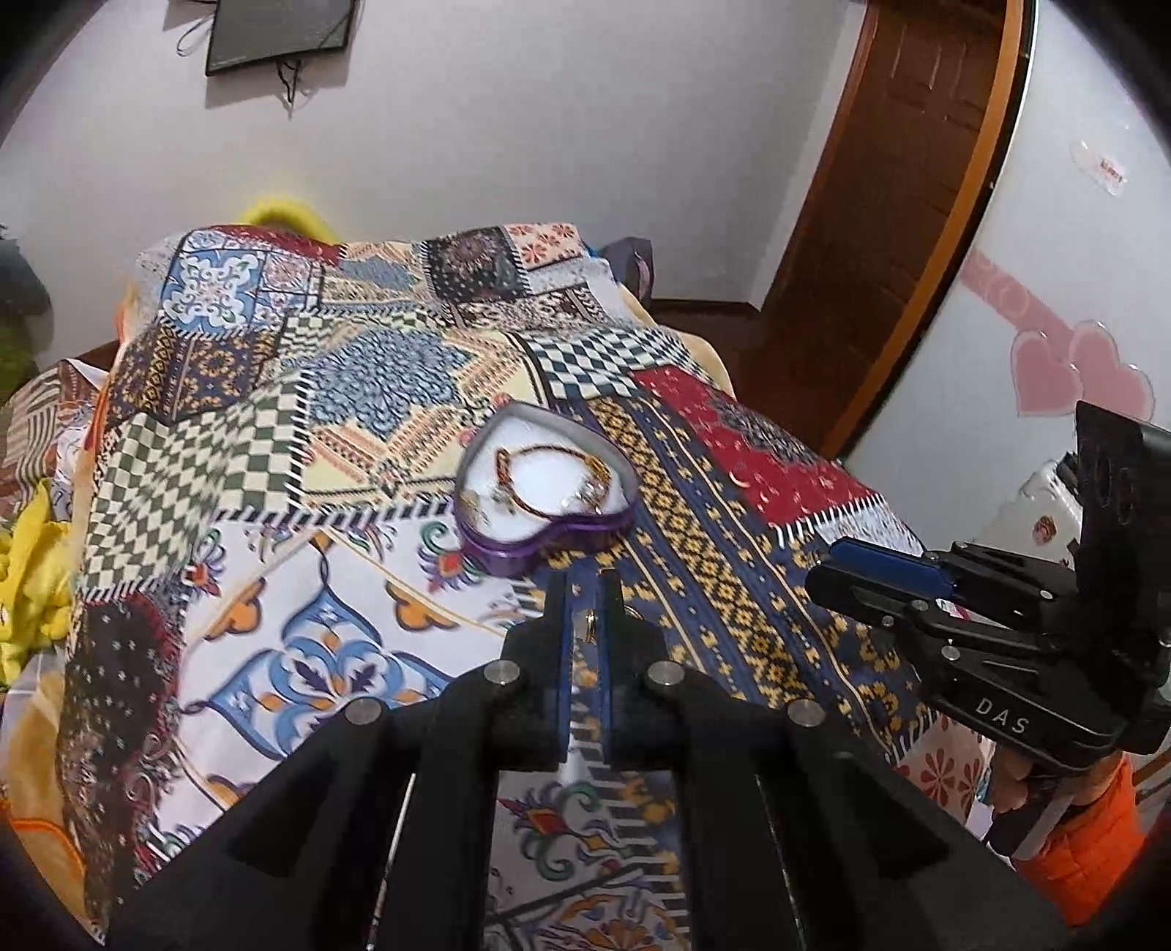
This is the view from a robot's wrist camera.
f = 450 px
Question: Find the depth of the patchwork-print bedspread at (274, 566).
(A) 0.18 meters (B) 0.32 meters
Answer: A

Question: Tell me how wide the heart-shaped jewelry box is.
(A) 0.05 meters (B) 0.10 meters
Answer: B

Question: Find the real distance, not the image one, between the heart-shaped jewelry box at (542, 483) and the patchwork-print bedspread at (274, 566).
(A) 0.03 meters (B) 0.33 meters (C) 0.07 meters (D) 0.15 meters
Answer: D

